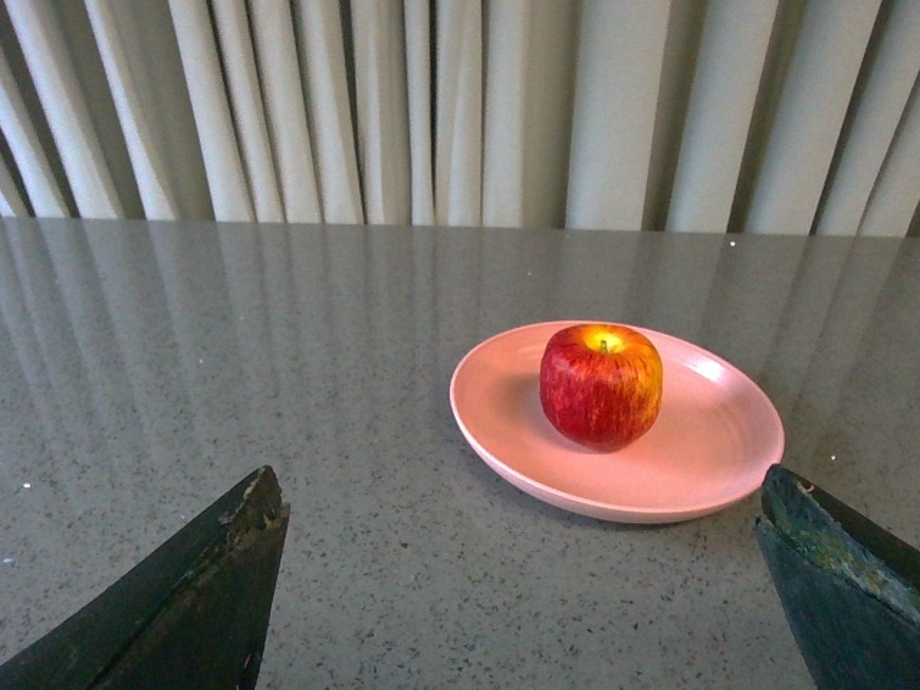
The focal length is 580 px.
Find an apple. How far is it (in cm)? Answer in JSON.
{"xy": [601, 373], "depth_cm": 30.2}
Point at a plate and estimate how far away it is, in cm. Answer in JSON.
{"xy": [705, 456], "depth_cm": 33.5}
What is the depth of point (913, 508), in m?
0.309
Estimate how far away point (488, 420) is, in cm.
35.5
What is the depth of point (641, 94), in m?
0.645
